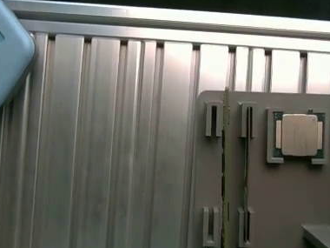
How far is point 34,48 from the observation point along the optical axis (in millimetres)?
356

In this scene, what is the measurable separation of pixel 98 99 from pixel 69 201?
0.114m

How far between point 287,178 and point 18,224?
29.2 cm

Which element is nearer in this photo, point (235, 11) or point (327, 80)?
point (327, 80)

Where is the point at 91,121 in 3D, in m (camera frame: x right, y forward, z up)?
(-0.078, 0.384, 0.003)

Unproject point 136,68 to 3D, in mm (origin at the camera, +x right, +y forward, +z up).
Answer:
(-30, 384, 61)

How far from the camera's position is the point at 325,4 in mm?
1212

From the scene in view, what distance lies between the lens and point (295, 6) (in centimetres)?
122.0

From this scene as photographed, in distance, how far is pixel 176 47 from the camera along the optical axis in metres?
0.380

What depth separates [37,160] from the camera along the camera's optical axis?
38.7 centimetres

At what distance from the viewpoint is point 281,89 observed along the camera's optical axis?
364 millimetres

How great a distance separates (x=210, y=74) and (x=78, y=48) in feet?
0.484

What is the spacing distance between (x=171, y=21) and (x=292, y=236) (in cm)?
26.6

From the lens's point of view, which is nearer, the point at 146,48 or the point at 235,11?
the point at 146,48

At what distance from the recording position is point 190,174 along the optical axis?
0.369 metres

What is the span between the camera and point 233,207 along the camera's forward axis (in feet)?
1.154

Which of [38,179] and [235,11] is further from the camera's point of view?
[235,11]

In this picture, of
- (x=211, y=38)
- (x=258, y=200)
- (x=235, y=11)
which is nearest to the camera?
(x=258, y=200)

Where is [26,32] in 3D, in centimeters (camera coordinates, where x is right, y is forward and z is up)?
(-13.5, 35.8, 9.0)

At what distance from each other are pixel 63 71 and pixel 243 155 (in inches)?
8.50

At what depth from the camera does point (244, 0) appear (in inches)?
48.66

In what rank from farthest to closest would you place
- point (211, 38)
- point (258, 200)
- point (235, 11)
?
point (235, 11) → point (211, 38) → point (258, 200)

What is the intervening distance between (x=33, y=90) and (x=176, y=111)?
158 millimetres
